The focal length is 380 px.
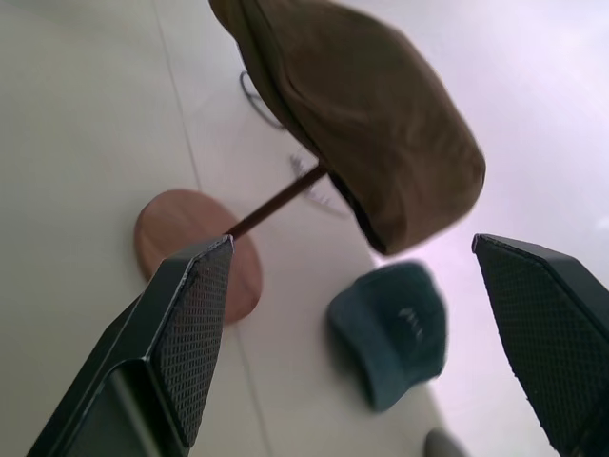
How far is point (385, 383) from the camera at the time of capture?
1.469 feet

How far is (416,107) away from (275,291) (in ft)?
0.90

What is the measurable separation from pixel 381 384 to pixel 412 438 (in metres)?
0.11

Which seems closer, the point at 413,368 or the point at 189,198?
the point at 189,198

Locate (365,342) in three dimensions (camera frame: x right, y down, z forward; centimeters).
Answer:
(7.8, 13.8, 45.4)

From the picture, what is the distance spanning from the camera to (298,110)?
0.619 ft

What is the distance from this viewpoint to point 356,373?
1.509ft

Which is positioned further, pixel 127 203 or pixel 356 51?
pixel 127 203

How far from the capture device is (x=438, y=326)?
0.50 metres

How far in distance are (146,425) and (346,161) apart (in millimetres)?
159

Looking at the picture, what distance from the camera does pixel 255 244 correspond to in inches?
17.08

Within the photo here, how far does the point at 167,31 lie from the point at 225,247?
1.725ft

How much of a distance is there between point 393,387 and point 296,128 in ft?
1.25

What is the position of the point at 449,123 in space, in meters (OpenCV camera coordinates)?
(0.081, -0.057, 0.205)

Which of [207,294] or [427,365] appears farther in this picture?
[427,365]

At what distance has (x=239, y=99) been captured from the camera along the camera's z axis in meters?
0.58

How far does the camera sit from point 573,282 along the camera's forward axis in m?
0.07

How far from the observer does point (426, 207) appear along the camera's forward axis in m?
0.21

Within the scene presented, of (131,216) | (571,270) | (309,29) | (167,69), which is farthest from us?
(167,69)

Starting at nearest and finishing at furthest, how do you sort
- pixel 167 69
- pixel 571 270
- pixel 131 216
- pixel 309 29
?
1. pixel 571 270
2. pixel 309 29
3. pixel 131 216
4. pixel 167 69

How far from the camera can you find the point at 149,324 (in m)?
0.06

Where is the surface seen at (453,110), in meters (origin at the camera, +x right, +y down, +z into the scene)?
(0.085, -0.066, 0.210)
